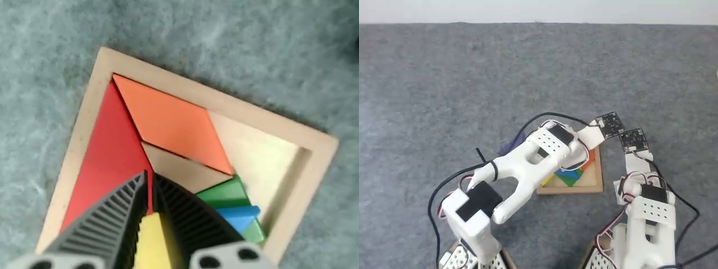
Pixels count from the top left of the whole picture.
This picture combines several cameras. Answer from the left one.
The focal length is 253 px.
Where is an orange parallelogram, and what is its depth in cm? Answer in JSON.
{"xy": [174, 126], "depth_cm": 12.0}
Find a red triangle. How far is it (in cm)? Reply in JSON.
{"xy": [107, 162], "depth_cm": 12.7}
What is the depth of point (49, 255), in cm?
7.0
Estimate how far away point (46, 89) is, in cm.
12.9
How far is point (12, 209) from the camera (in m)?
0.145
